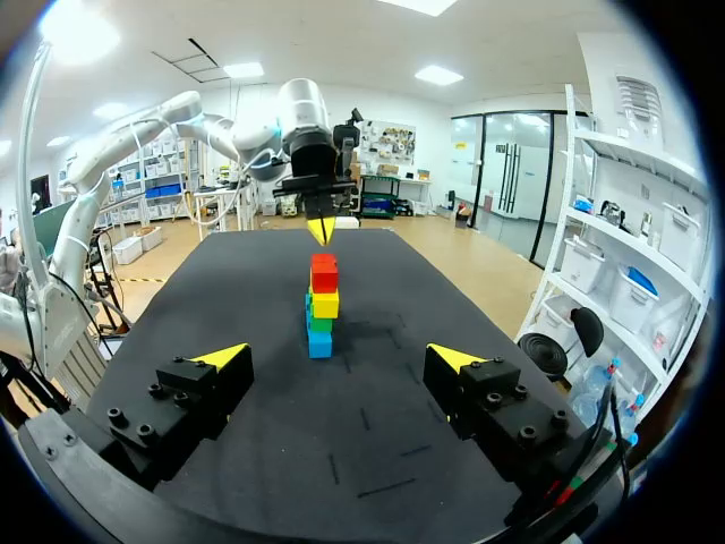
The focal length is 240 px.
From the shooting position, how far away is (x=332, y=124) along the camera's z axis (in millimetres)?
3937

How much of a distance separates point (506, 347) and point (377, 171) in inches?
179.67

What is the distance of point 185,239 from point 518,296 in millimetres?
4105

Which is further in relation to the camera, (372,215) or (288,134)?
(372,215)

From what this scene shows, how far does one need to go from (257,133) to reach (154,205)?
4684 mm

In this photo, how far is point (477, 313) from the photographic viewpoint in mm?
425

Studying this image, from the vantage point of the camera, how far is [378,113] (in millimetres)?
4009

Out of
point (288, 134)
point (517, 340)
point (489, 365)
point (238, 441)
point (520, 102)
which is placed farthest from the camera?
point (520, 102)

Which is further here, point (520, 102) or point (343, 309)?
point (520, 102)

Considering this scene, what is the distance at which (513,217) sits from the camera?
3178mm

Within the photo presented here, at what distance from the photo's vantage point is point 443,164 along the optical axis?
4.63 m

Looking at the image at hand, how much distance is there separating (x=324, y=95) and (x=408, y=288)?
4547mm

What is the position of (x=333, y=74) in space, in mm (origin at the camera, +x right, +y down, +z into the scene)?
(-220, -3283, 3196)

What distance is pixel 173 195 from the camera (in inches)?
133.17

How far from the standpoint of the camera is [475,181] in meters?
4.01

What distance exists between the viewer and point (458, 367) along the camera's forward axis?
0.07m

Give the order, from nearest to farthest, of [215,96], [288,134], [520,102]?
[288,134], [520,102], [215,96]

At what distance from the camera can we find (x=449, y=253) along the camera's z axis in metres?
2.85

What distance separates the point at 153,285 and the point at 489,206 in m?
5.02

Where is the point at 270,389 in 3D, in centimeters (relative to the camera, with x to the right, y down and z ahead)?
(-9.4, 15.5, 25.5)

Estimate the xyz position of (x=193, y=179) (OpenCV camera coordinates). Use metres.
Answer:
(-2.832, -1.550, 3.578)

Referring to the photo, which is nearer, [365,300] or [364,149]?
[365,300]

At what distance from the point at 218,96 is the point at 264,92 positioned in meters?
0.95
